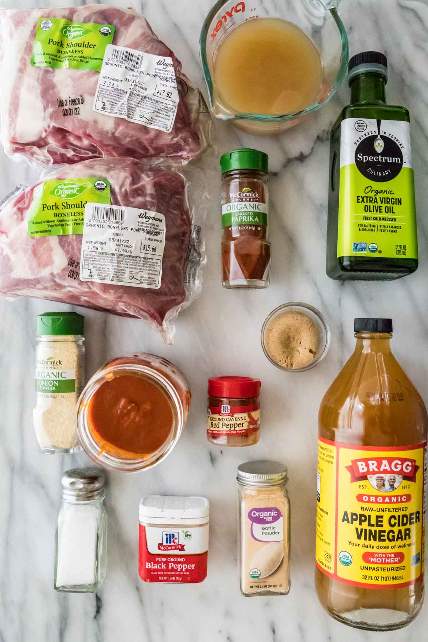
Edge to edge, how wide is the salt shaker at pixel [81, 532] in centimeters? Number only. 4.0
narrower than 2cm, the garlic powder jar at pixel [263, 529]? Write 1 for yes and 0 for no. 0
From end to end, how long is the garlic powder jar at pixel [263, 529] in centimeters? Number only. 10.6
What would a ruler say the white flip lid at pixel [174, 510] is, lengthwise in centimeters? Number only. 5.6
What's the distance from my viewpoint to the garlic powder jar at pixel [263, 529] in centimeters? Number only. 51.9
